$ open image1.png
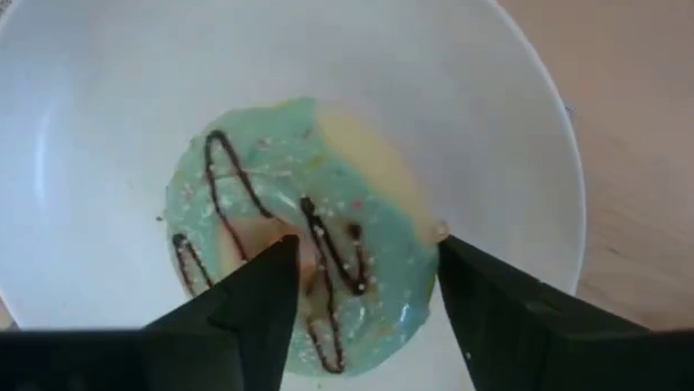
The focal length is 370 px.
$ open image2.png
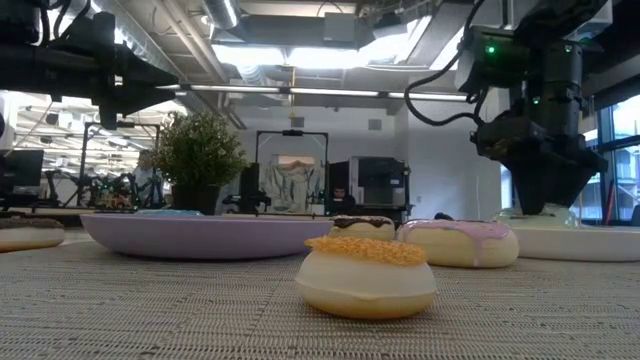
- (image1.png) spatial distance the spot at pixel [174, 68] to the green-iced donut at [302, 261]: 8 cm.
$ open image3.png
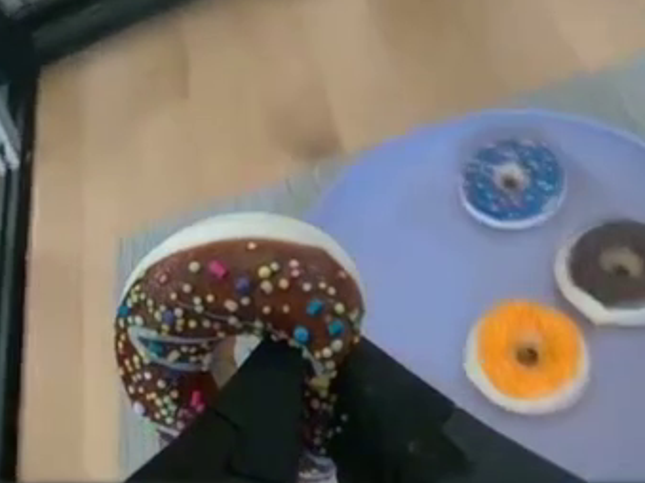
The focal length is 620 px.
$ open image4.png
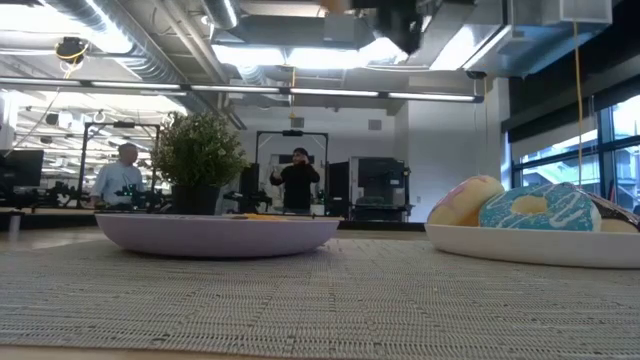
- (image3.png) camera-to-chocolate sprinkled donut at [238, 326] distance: 10 cm.
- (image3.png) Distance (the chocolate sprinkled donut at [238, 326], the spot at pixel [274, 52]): 38 cm.
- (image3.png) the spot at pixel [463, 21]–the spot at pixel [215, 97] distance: 17 cm.
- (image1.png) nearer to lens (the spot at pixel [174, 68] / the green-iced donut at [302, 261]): The green-iced donut at [302, 261].
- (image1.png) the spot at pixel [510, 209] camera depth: 13 cm.
